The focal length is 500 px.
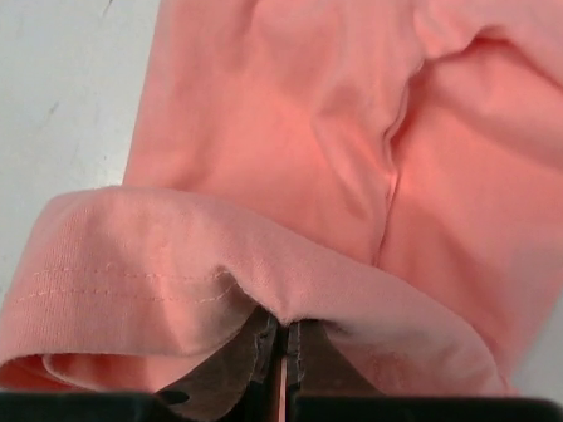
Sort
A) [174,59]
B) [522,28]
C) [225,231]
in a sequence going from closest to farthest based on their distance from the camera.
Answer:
1. [225,231]
2. [522,28]
3. [174,59]

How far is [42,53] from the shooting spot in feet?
0.76

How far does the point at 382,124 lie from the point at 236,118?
62mm

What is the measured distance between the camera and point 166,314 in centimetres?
13.6

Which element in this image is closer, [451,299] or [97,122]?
[451,299]

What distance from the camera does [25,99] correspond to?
0.23 m

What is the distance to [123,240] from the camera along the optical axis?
0.14 meters

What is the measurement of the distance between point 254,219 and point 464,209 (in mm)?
87

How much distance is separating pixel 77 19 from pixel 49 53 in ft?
0.07

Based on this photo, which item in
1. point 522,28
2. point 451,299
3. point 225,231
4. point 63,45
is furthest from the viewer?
point 63,45

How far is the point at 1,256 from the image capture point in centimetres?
23.9

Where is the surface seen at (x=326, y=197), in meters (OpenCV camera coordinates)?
(0.017, -0.005, 0.192)

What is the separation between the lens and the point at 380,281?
130 mm

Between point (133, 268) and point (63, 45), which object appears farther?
point (63, 45)

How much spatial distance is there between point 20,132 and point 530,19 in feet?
0.71

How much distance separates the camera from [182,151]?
208mm

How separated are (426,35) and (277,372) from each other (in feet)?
0.43

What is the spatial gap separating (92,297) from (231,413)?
0.08 meters

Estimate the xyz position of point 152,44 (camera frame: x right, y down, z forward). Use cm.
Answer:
(-5.4, -7.0, 21.6)

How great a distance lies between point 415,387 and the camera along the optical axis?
0.15 meters

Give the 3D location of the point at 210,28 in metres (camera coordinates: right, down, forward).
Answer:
(-0.028, -0.072, 0.202)

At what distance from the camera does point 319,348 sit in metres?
0.10
